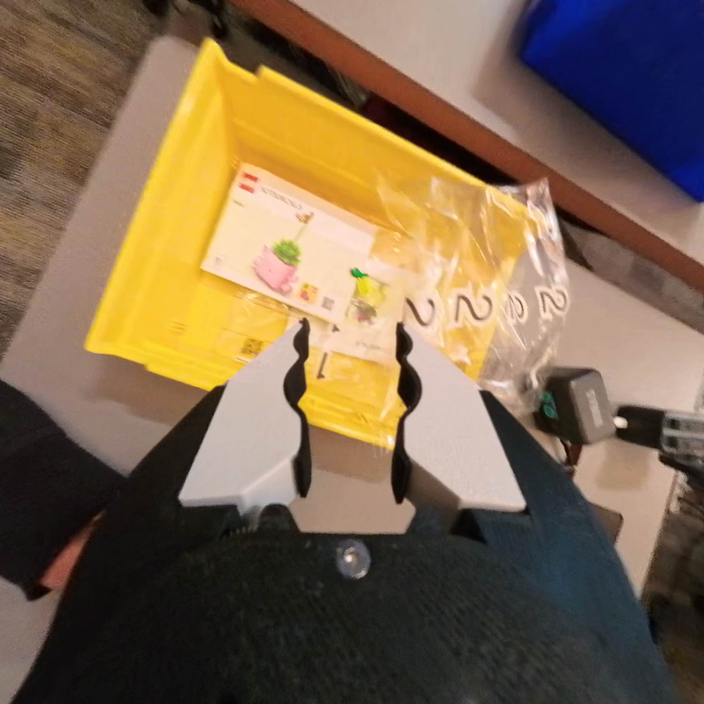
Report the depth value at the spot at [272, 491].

around 0.067 metres

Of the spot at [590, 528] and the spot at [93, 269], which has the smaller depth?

the spot at [590, 528]

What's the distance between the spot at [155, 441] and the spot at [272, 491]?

around 0.277 metres

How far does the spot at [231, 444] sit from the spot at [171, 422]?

around 0.258 metres

